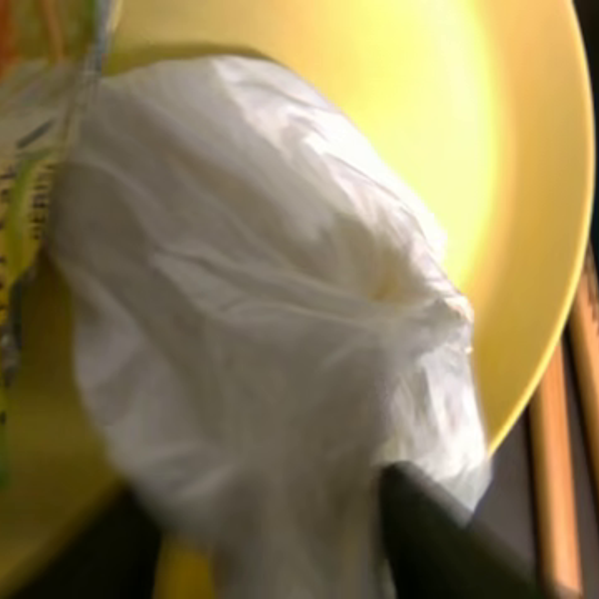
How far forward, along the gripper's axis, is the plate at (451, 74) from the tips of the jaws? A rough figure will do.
approx. 6 centimeters

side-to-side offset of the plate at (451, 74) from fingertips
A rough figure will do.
4 centimeters to the right

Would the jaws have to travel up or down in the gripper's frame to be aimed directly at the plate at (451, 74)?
up

